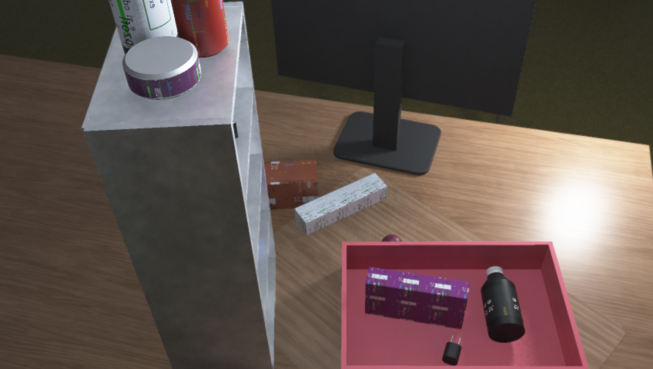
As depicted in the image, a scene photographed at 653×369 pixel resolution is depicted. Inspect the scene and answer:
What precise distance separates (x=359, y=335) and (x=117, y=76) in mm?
618

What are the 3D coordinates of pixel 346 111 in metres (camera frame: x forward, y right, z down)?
(1.602, 0.047, -0.176)

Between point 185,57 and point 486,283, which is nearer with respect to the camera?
point 185,57

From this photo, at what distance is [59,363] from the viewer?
1.137m

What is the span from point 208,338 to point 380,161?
0.609 m

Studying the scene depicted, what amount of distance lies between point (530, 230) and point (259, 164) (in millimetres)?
584

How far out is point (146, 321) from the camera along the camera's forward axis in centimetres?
119.2

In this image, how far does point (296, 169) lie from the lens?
1353mm

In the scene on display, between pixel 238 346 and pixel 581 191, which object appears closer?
pixel 238 346

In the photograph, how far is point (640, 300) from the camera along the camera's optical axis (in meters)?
1.192

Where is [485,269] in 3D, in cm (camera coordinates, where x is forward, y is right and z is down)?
(124.8, 29.9, 16.0)

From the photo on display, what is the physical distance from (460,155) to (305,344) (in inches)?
22.91

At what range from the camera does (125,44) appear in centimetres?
80.1

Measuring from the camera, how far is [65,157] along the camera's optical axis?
4.970ft

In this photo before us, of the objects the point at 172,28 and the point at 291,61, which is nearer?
the point at 172,28

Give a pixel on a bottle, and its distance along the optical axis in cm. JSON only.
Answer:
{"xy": [501, 307], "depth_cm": 111.5}

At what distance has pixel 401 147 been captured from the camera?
58.65 inches

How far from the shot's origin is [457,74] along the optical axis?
1323 millimetres
